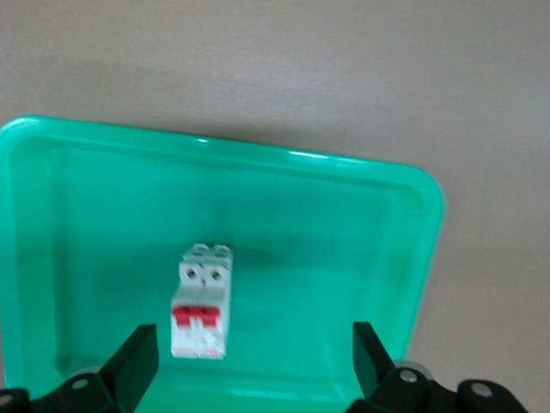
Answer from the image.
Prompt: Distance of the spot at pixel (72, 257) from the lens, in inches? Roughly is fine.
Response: 11 in from the camera.

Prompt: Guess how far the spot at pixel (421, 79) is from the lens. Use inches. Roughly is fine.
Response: The depth is 10 in.

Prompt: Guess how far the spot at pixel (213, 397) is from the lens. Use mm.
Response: Its depth is about 310 mm.

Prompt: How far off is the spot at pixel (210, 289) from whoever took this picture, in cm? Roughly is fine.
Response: Roughly 24 cm from the viewpoint.

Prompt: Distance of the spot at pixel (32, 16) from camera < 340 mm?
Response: yes

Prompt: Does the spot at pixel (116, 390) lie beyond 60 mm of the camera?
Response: yes

